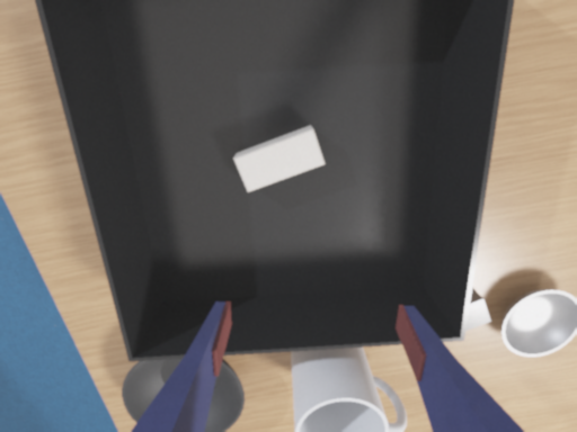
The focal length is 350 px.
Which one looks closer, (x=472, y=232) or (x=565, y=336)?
(x=472, y=232)

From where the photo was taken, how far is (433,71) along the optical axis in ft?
1.020

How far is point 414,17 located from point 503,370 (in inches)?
16.37

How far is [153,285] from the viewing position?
0.362m

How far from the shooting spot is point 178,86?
1.014 feet

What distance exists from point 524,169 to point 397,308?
0.611 feet

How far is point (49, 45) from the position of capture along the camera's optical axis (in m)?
0.220

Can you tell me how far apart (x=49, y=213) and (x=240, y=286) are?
0.668 ft

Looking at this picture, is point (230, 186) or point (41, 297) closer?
point (230, 186)

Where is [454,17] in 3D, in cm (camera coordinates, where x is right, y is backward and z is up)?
(13.4, -28.5, 16.1)

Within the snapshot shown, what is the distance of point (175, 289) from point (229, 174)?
5.57 inches

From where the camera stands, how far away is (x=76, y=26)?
24.7cm

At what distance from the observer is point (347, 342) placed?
30.8cm

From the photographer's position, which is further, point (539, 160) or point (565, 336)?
point (565, 336)

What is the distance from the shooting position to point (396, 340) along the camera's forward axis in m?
0.308

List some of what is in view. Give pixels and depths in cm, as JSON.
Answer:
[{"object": "block", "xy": [278, 159], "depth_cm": 30.6}, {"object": "mug", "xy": [339, 384], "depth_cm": 32.3}, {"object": "bowl", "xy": [540, 322], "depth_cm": 40.6}, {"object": "bin", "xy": [307, 231], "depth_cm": 36.0}]

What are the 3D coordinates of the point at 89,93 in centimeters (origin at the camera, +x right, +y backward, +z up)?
(-14.7, -26.0, 9.0)

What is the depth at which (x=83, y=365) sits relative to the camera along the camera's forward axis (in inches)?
46.25
